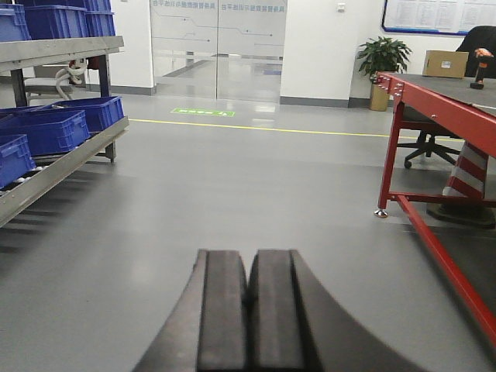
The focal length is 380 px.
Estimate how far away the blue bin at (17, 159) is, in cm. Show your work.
Physical size ~ 19.3 cm
Edge pixels: (17, 135), (17, 178)
Apparent size = 178 - 135 = 43 px
Depth = focal length * physical size / apparent size = 380 * 19.3 / 43 = 170.6 cm
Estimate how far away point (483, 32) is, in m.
3.107
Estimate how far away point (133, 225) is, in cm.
202.8
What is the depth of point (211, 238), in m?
1.942
